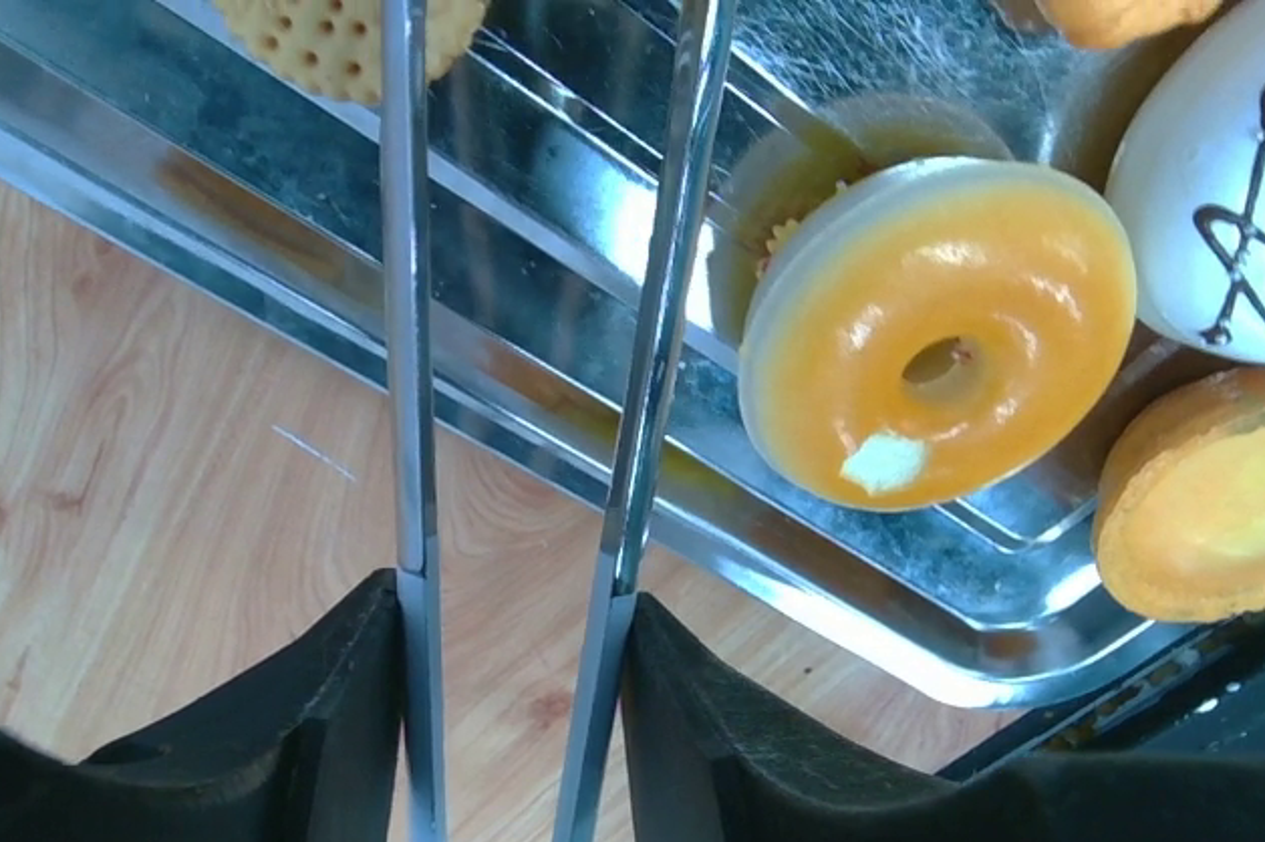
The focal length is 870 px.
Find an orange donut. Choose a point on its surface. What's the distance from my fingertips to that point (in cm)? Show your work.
Where the fingertips would meet: at (516, 600), depth ≈ 14.9 cm
Orange donut: at (941, 311), depth ≈ 14.6 cm
Ahead = object depth - fingertip depth = 14.6 - 14.9 = -0.3 cm
Right of the fingertips ≈ 7.2 cm
Down from the fingertips ≈ -4.9 cm
Distance = √(ahead² + right² + down²) = √((-0.3)² + 7.2² + (-4.9)²) = 8.7 cm
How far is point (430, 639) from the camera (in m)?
0.122
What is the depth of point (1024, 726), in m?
0.259
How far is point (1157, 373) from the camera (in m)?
0.186
